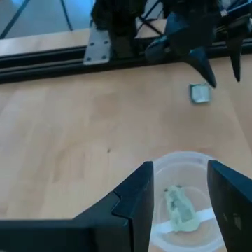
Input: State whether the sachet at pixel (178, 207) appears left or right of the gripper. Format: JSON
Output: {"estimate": "right"}
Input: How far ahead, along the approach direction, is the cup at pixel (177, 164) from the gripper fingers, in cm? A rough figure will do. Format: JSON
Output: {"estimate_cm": 13}
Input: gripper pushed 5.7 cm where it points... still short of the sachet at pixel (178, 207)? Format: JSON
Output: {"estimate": true}
